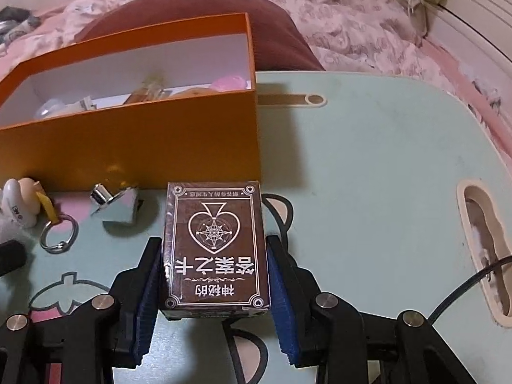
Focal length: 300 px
camera range to the box at (214, 254): 4 in.
